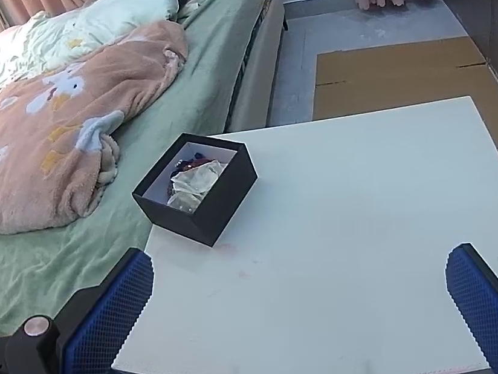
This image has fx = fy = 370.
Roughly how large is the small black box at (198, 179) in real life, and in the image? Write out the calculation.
Real span ≈ 13.3 cm
Edge pixels: (167, 228), (224, 140)
Span in the image = √((224 - 167)² + (228 - 140)²) = 105 px
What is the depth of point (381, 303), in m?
0.320
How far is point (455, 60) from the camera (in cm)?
135.2
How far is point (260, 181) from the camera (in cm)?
47.8
